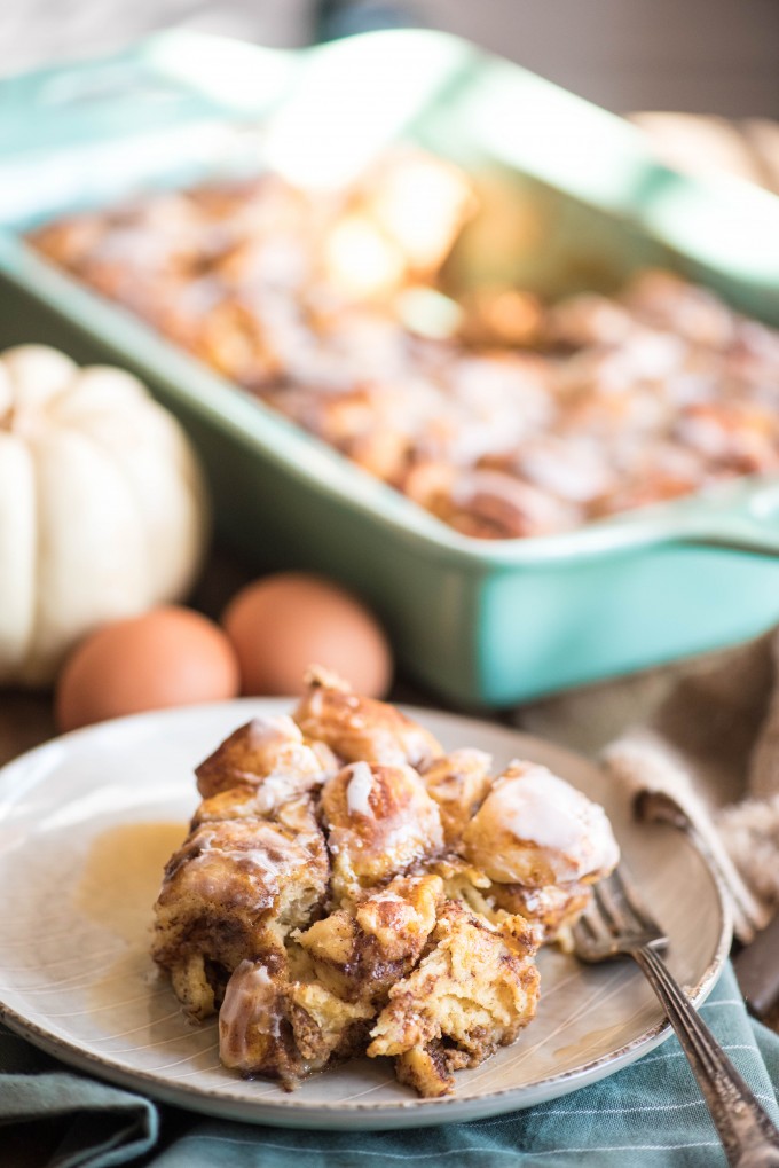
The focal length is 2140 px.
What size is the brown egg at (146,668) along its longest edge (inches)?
Approximately 2.1 inches.
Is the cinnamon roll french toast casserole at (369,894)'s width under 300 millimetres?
Yes.
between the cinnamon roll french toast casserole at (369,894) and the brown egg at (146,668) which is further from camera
The more distant is the brown egg.
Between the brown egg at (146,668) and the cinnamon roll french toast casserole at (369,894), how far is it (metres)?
Around 0.162 metres.
